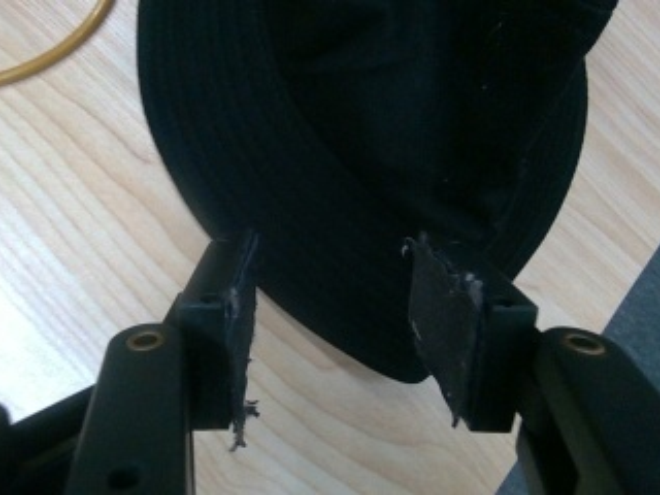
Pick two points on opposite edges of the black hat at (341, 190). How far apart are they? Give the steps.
Physical size ~ 20.6 cm
Endpoints: (180, 190), (566, 190)
Apparent size = 566 - 180 = 386 px
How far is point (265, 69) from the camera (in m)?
0.215
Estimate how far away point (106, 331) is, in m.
0.195
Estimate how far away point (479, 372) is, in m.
0.076
